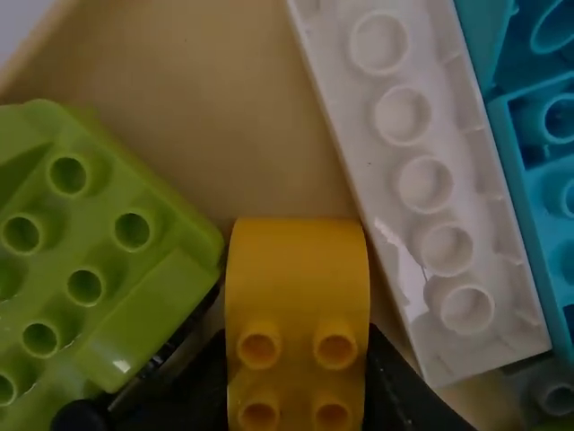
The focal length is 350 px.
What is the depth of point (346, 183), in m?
0.09
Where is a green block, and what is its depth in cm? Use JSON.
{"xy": [108, 259], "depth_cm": 7.3}
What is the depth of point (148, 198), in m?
0.07
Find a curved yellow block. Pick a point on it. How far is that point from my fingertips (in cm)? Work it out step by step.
Where the fingertips would meet: pixel (296, 346), depth ≈ 9.5 cm
Curved yellow block: pixel (297, 288), depth ≈ 7.5 cm
Forward = object depth - fingertip depth = 7.5 - 9.5 = -2.0 cm
Right of the fingertips ≈ 0.0 cm
Down from the fingertips ≈ -2.0 cm
Straight-line distance = √(forward² + right² + down²) = √((-2.0)² + 0.0² + (-2.0)²) = 2.8 cm
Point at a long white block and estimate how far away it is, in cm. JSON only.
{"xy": [421, 184], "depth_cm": 7.7}
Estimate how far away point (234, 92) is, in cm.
8.7
